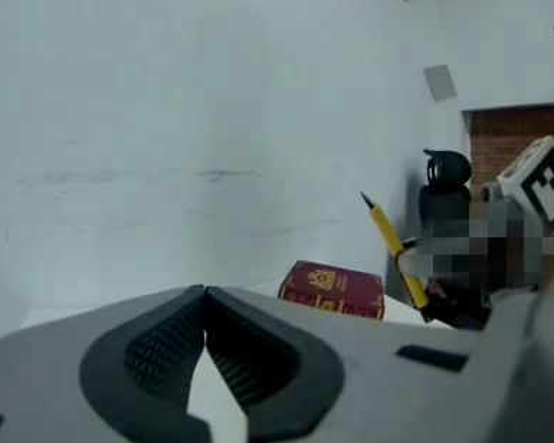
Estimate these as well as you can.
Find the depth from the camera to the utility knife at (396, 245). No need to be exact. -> 24 cm
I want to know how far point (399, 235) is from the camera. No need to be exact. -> 107 cm
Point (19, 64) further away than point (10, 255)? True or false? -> false
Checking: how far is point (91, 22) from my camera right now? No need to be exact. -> 21 cm
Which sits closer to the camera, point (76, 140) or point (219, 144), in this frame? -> point (76, 140)
